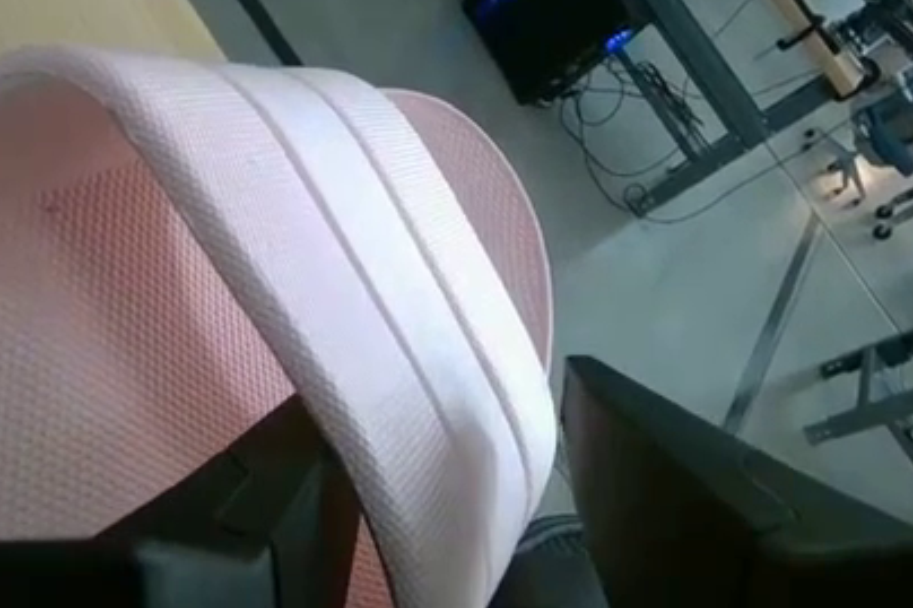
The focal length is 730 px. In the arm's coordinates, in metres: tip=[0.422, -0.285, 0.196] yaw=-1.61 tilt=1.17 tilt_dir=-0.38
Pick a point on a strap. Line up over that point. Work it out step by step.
Strap: pixel (392, 337)
Spot straight below the gripper: (476, 385)
Offset right in the image ~ -0.022 m
Offset up in the image ~ -0.004 m
Image right, in the arm's axes = (cos(yaw), sin(yaw)) = (cos(-1.61), sin(-1.61)) = (-0.039, -0.999)
Image up, in the arm's axes = (-sin(yaw), cos(yaw)) = (0.999, -0.039)
Move = offset right * image right + offset up * image up = -0.022 * (-0.039, -0.999) + (-0.004) * (0.999, -0.039) = (-0.003, 0.022) m
Target = tip + move = (0.422, -0.285) + (-0.003, 0.022) = (0.419, -0.263) m
Length of the move = sqrt((-0.003)**2 + 0.022**2) = 0.022 m
Lined up to begin with (within 0.02 m)? 0.022 >= 0.02, so no
